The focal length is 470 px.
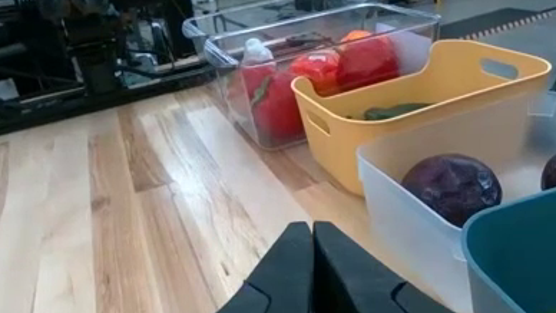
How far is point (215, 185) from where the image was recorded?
0.451 metres

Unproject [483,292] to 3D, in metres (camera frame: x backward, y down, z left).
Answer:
(-0.197, 0.058, -0.087)

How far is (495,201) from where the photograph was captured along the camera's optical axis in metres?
0.308

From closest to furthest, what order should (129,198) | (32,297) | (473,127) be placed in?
(32,297) < (473,127) < (129,198)

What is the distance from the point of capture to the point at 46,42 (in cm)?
90.4

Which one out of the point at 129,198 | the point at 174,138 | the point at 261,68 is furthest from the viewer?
the point at 174,138

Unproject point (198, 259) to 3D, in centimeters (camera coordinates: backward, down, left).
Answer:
(-35.2, 7.9, 6.1)

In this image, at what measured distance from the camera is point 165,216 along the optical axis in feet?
1.352

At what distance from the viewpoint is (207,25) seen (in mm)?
651

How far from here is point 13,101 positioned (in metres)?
0.694

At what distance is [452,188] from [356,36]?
331mm

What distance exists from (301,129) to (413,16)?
199 mm

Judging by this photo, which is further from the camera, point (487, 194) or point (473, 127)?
point (473, 127)

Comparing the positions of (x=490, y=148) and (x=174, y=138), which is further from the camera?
(x=174, y=138)

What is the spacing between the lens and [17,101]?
0.699m

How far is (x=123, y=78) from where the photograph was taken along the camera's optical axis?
72.9cm

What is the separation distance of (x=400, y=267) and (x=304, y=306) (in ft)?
0.881

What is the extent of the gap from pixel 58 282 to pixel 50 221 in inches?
3.92

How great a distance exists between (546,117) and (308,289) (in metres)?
0.390

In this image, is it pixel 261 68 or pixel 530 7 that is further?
pixel 530 7

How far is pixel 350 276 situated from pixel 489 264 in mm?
188

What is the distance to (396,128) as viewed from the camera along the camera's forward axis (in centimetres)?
34.5

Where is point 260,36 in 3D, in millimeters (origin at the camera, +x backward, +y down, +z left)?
(-582, -149, 23)
